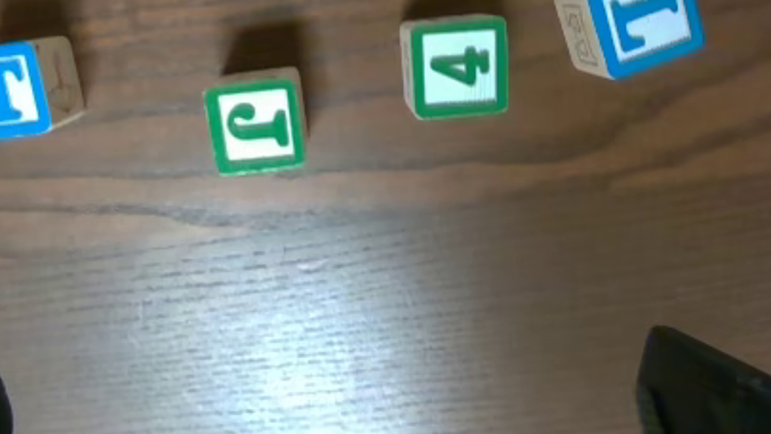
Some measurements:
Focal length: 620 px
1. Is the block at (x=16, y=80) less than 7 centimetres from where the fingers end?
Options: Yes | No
No
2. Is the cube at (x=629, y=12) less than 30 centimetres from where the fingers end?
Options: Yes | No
Yes
